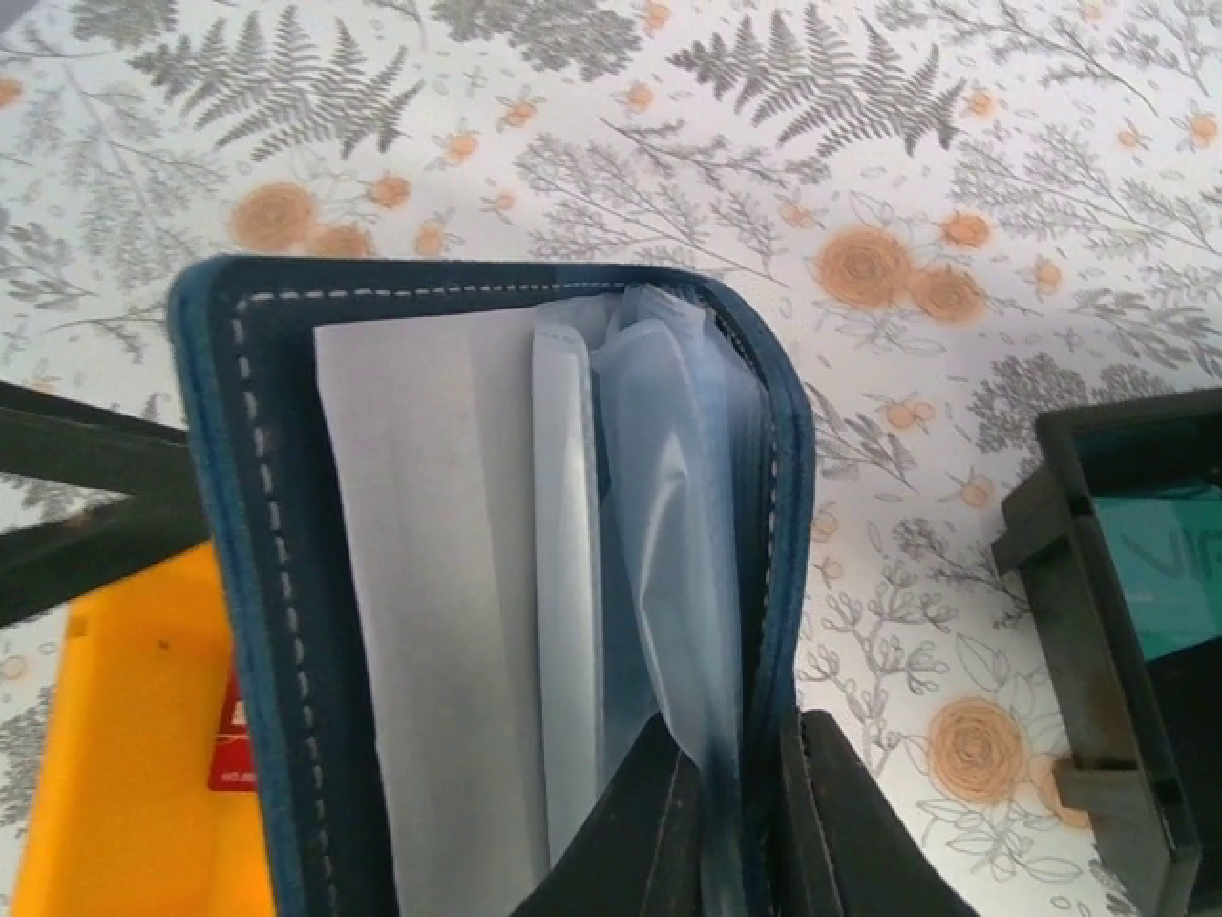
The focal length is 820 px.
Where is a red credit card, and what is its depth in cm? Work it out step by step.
Position in the image: (228, 772)
Edge pixels: (231, 673), (231, 789)
Size in the image = 789 - 673 = 116 px
Physical size: about 4.1 cm
Distance from the camera = focal length * physical size / size in the image = 820 * 4.1 / 116 = 29.0 cm
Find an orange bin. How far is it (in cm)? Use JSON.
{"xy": [144, 839], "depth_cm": 26.2}
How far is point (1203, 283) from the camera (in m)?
0.391
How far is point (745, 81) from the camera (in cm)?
43.2
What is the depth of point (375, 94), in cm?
42.6
